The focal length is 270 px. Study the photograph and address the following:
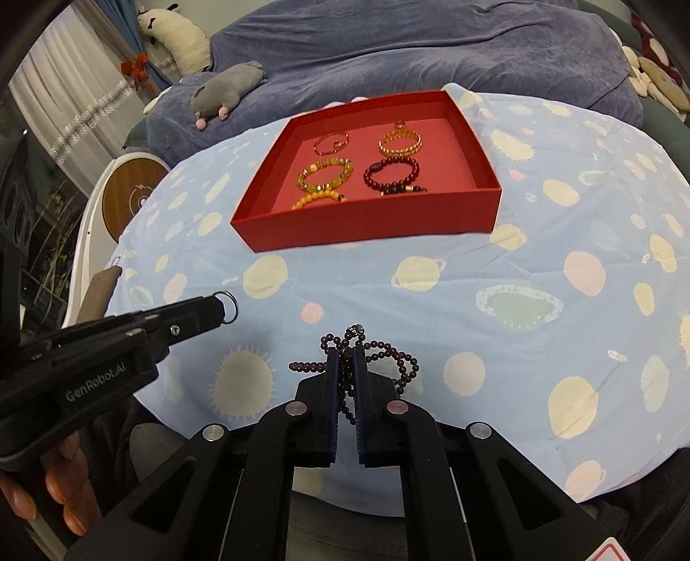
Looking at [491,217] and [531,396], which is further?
[491,217]

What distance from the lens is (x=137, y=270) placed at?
1.169ft

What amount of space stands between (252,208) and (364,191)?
0.401 feet

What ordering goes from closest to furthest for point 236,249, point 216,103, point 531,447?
point 531,447, point 236,249, point 216,103

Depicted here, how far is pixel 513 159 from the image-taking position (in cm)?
23.9

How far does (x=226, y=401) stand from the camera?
197 millimetres

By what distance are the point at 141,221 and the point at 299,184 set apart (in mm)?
456

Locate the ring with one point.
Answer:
[229,305]

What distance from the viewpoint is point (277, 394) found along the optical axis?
0.190m

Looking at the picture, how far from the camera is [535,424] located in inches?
4.91

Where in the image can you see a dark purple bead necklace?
(388, 358)

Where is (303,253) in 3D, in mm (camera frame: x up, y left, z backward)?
(36, 41, -253)

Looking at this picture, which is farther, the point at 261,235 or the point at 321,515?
the point at 261,235

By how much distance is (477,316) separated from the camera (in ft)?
0.578

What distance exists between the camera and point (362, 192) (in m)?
0.276

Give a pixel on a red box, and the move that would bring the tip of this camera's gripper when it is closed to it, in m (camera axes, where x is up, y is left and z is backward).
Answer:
(371, 225), offset (0.091, -0.020, -0.090)

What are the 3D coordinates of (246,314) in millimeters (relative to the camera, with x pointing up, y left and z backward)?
(-22, 93, -237)

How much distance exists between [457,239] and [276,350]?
0.178m

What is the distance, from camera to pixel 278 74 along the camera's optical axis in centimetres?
100.9

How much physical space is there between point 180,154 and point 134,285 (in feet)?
3.387
